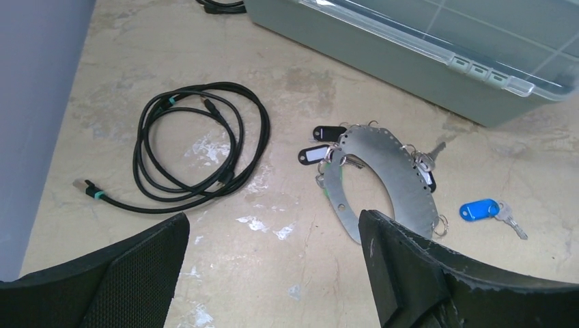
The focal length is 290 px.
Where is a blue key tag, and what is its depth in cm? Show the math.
Location: (479, 210)
Edges: (460, 214), (498, 205)
Span in the image = √((498 − 460)² + (214 − 205)²) = 39 px
Physical span ≈ 4.8 cm
Distance from the camera = focal length × physical span ÷ span in the image = 290 × 4.8 ÷ 39 = 35.7 cm
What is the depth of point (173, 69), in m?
0.445
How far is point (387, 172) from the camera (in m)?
0.375
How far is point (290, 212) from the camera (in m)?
0.374
